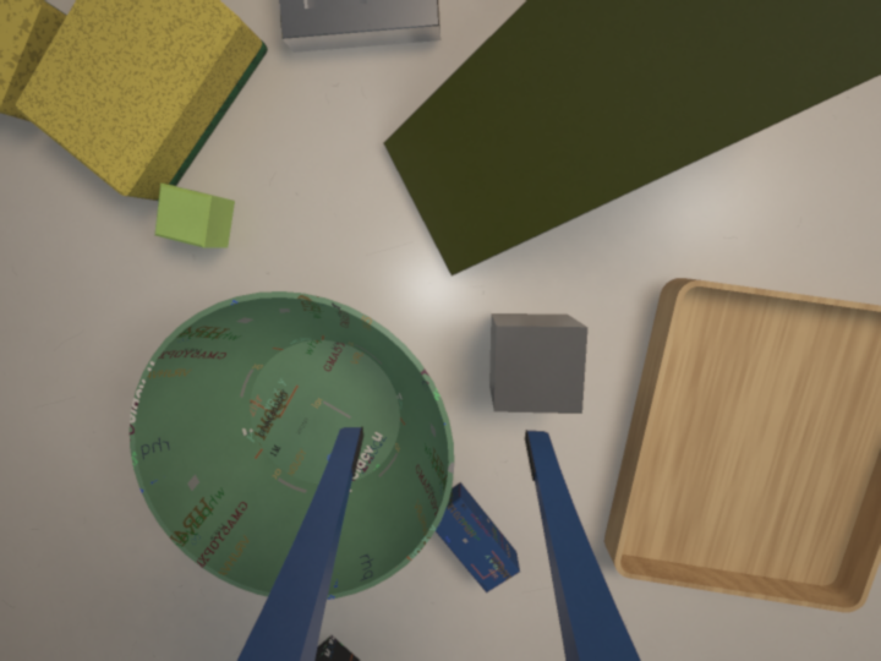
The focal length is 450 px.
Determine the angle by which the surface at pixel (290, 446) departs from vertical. 90 degrees
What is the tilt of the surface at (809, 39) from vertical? 48 degrees
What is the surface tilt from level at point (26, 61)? 89 degrees
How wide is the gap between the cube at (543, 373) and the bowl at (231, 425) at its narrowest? 23 millimeters
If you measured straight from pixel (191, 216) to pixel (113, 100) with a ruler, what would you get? 59 millimeters
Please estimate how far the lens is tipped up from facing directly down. 11 degrees
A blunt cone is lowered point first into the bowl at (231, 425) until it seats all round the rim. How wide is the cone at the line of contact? 147 millimeters
